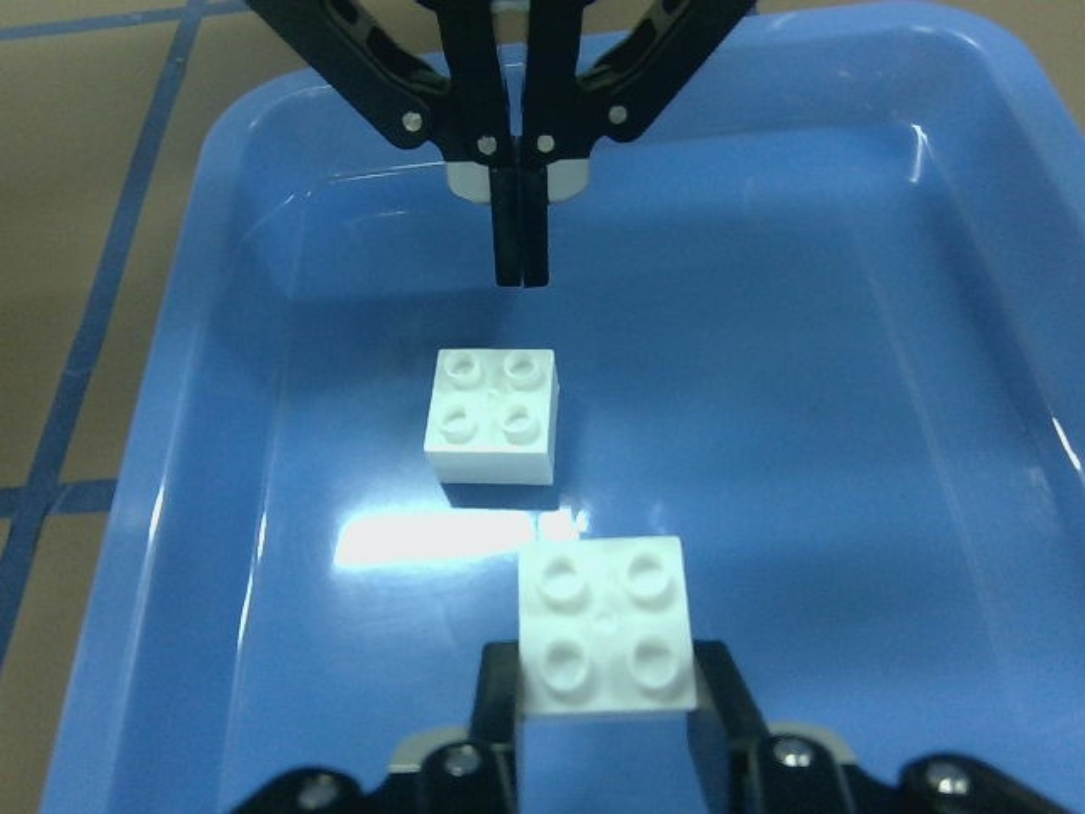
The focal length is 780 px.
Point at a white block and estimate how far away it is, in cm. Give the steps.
Location: (492, 423)
Edge pixels: (489, 481), (492, 349)
Apparent size = √((492 - 489)² + (481 - 349)²) = 132 px
Real size ≈ 3.6 cm
Depth = focal length · real size / apparent size = 780 · 3.6 / 132 = 21.3 cm
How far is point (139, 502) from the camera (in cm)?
19.0
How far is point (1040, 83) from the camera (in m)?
0.235
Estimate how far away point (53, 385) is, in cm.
25.1
